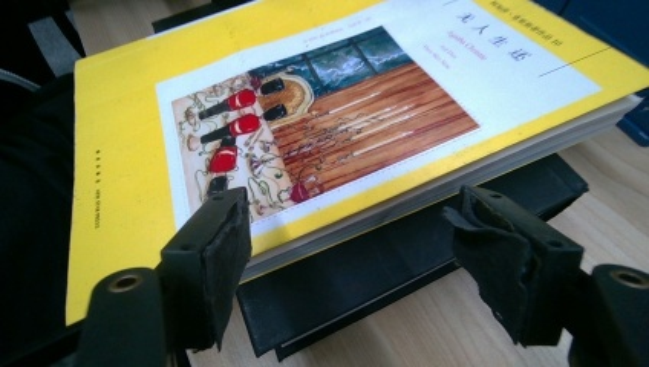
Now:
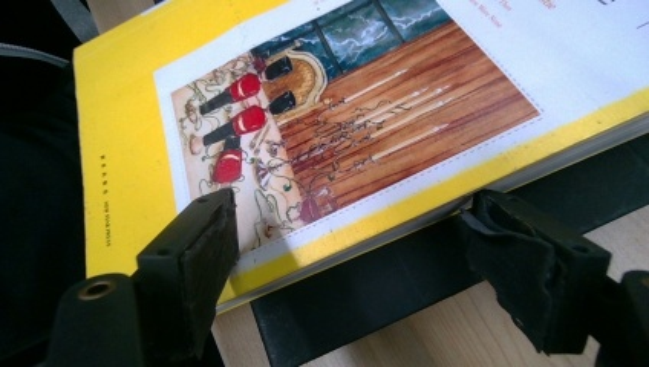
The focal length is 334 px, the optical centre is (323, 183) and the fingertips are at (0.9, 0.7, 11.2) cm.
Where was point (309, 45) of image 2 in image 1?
[299, 71]
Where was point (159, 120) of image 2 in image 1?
[159, 122]
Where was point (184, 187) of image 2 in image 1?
[180, 176]
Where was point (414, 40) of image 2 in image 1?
[385, 73]
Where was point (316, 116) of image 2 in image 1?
[304, 123]
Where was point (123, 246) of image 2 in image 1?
[113, 228]
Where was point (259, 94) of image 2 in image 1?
[254, 105]
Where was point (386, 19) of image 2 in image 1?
[362, 56]
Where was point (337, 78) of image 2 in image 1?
[323, 96]
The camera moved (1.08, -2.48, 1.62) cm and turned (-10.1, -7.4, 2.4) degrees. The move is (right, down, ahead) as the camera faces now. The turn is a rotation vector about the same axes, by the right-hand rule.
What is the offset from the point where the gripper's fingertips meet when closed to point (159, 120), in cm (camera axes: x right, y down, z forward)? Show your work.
Match in image 1: (159, 122)
Lens distortion: small
With the camera's turn undone = (159, 122) rotated by (10.1, 7.4, -2.4) degrees = (200, 70)
Parallax in y = 70 − 120 = -50 px
Pixels from centre = 70 − 183 = -113 px
Depth = (focal length × move down − pixels from centre × move ahead) / parallax = (334 × (-2.48) − (-113) × 1.62) / (-50) = (-828.32 − (-183.06)) / (-50) = -645.26 / (-50) = 12.9 cm
Right of the camera = (x − centre x) × depth / focal length = (159 − 323) × 12.9 / 334 = -6.3 cm
Down from the camera = (y − centre y) × depth / focal length = (120 − 183) × 12.9 / 334 = -2.4 cm
From the fingertips = (right, down, depth) − fingertips = (-6.3, -2.4, 12.9) − (0.9, 0.7, 11.2) = (-7.2, -3.1, 1.7) cm
Would closing now pinch that exact spot? no
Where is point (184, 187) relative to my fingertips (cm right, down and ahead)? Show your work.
Match in image 1: (180, 176)
Lens distortion: small
With the camera's turn undone = (180, 176) rotated by (10.1, 7.4, -2.4) degrees = (225, 123)
Parallax in y = 123 − 187 = -64 px
Pixels from centre = 123 − 183 = -60 px
Depth = (focal length × move down − pixels from centre × move ahead) / parallax = (334 × (-2.48) − (-60) × 1.62) / (-64) = (-828.32 − (-97.2)) / (-64) = -731.12 / (-64) = 11.4 cm
Right of the camera = (x − centre x) × depth / focal length = (184 − 323) × 11.4 / 334 = -4.7 cm
Down from the camera = (y − centre y) × depth / focal length = (187 − 183) × 11.4 / 334 = 0.1 cm
From the fingertips = (right, down, depth) − fingertips = (-4.7, 0.1, 11.4) − (0.9, 0.7, 11.2) = (-5.6, -0.6, 0.2) cm
Would closing now pinch that exact spot? no
